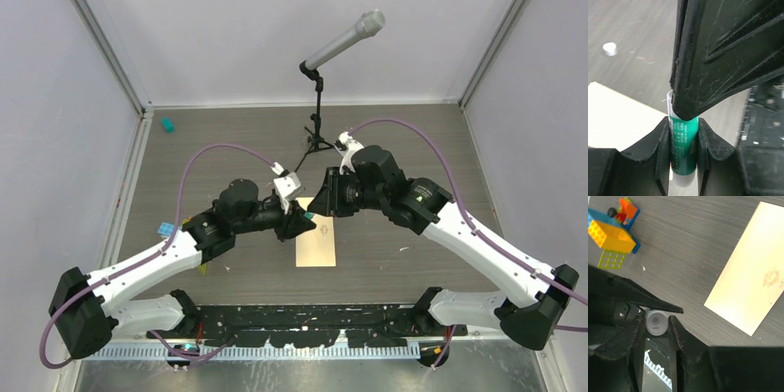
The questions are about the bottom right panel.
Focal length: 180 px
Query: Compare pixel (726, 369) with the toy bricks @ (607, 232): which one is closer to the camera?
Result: pixel (726, 369)
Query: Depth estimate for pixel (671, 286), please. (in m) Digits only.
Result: 0.429
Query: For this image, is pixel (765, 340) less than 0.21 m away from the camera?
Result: No
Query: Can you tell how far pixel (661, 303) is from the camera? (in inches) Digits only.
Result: 6.6
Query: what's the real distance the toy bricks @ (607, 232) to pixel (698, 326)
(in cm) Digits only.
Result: 29.7
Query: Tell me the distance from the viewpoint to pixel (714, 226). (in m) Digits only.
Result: 0.373
